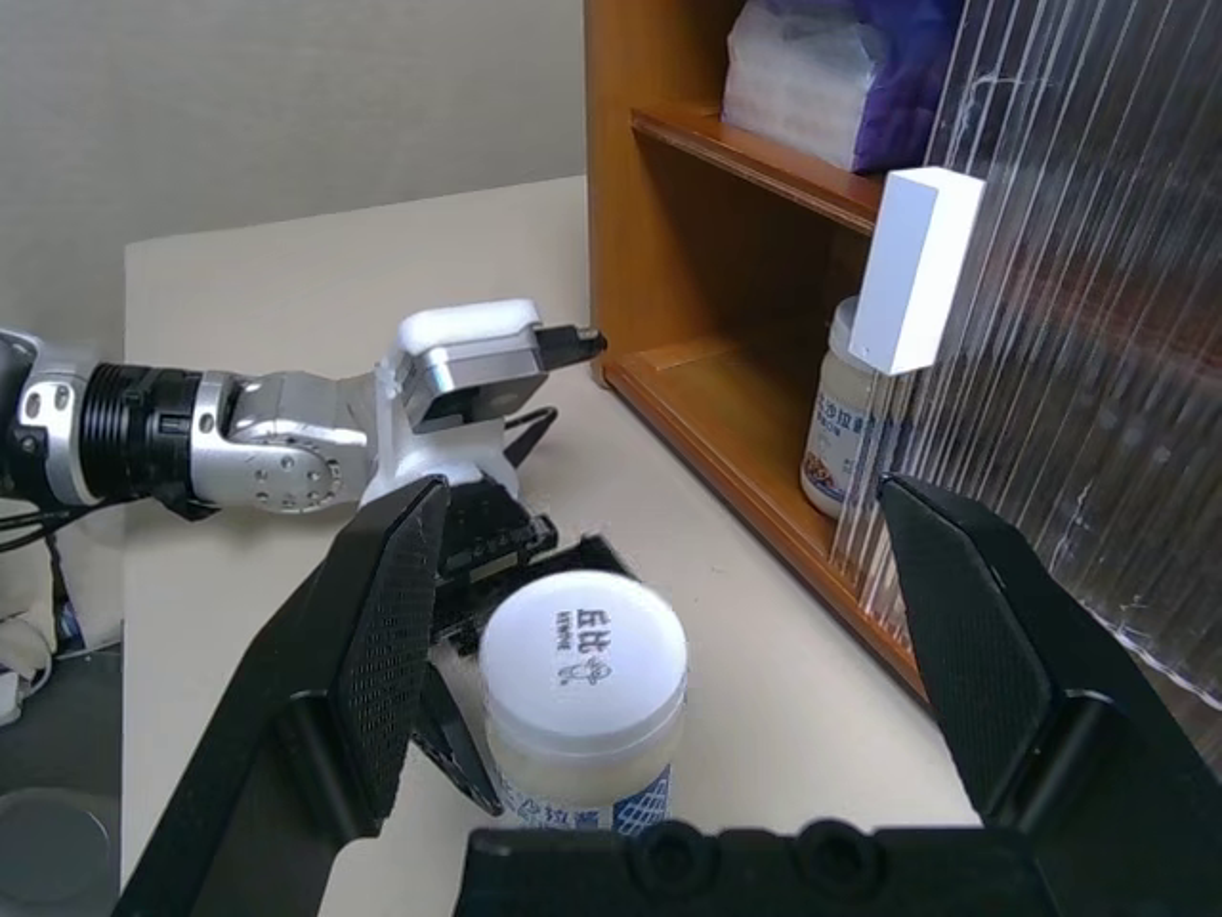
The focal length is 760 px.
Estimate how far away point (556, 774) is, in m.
0.182
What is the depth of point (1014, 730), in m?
0.072
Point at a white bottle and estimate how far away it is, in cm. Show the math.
Location: (583, 650)
Endpoints: (486, 693), (682, 708)
Apparent span = √((682 - 486)² + (708 - 693)²) = 197 px
Physical span ≈ 4.8 cm
Distance from the camera = focal length · physical span / apparent span = 760 · 4.8 / 197 = 18.5 cm
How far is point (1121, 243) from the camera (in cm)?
18.0
